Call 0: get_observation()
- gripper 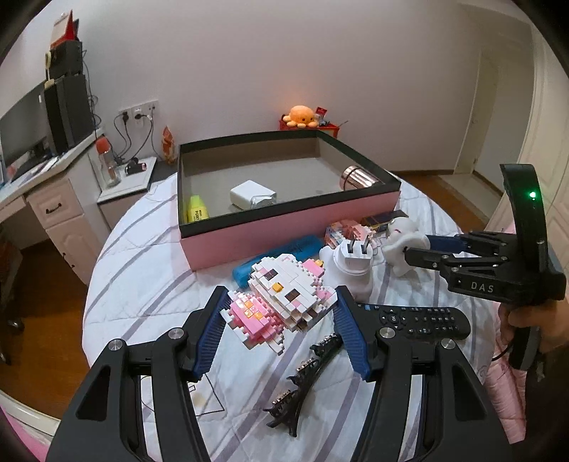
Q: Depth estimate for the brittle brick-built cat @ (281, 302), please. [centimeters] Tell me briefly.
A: Its depth is about 9.4 cm.
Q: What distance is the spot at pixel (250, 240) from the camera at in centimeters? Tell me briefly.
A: Its depth is about 21.7 cm.
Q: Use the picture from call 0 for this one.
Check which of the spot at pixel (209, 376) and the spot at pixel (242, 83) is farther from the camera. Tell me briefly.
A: The spot at pixel (242, 83).
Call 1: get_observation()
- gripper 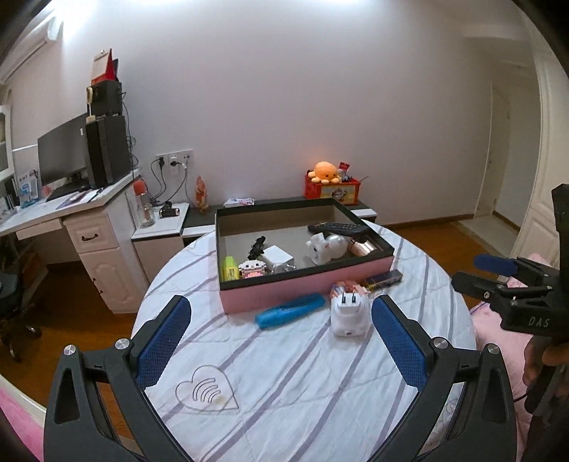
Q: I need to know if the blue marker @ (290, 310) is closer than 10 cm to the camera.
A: no
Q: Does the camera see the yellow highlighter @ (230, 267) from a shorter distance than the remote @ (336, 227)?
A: yes
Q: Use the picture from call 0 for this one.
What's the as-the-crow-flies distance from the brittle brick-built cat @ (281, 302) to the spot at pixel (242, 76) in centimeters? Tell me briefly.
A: Around 132.0 cm.
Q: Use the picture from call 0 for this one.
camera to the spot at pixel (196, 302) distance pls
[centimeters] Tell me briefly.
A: 18.5 cm from the camera.
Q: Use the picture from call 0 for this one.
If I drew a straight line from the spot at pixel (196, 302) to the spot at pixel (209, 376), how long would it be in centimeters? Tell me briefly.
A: approx 7.1 cm
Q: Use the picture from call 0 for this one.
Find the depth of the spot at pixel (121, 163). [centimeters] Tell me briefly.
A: Approximately 101.5 cm.
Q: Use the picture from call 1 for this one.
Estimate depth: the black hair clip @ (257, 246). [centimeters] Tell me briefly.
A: It's about 38.3 cm away.
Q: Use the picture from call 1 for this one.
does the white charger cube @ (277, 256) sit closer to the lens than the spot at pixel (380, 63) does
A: yes
